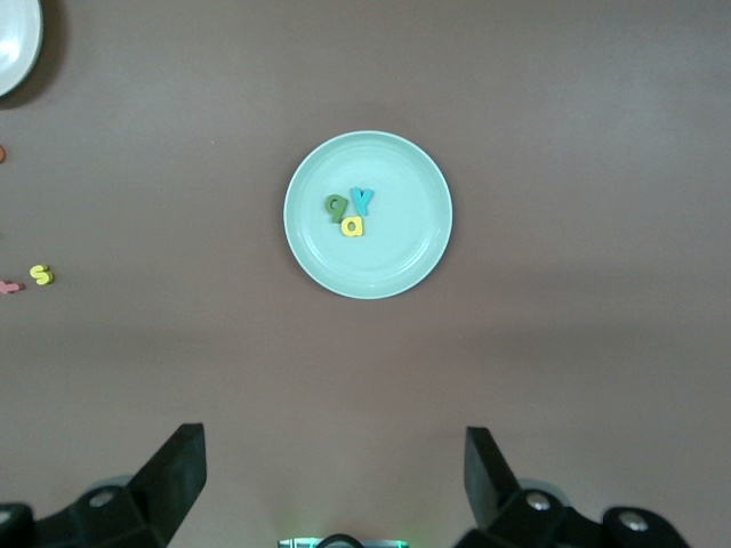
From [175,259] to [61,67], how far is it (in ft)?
0.827

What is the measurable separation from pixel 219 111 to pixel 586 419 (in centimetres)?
62.9

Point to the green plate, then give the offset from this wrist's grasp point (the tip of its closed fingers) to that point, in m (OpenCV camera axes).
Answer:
(400, 257), offset (0.051, -0.083, 0.390)

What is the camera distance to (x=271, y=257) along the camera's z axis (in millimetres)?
560

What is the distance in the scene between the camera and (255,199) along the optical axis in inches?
21.36

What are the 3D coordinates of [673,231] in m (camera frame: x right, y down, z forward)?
(0.383, -0.056, 0.549)

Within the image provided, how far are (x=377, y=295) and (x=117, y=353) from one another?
0.363 metres

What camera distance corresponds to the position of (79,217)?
1.800 feet

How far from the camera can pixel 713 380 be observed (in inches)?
23.55

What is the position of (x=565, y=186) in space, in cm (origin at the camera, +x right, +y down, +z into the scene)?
(24.1, -10.9, 53.7)

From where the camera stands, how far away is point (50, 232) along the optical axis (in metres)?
0.554

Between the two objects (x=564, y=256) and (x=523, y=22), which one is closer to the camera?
(x=523, y=22)

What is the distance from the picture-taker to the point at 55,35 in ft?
1.638

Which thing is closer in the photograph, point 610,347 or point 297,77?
point 297,77

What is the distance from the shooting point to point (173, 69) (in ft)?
1.662

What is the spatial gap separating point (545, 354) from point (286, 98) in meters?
0.463

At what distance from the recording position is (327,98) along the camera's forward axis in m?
0.514
